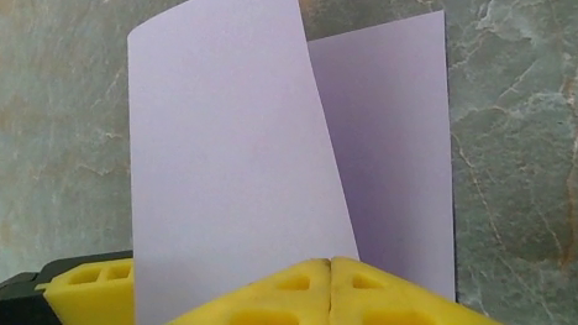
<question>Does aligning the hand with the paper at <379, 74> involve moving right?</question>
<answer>Yes.</answer>
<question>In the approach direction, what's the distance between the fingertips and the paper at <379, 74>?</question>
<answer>Approximately 51 millimetres.</answer>
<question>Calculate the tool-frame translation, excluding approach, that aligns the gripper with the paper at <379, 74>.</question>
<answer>12 millimetres right; 22 millimetres up.</answer>
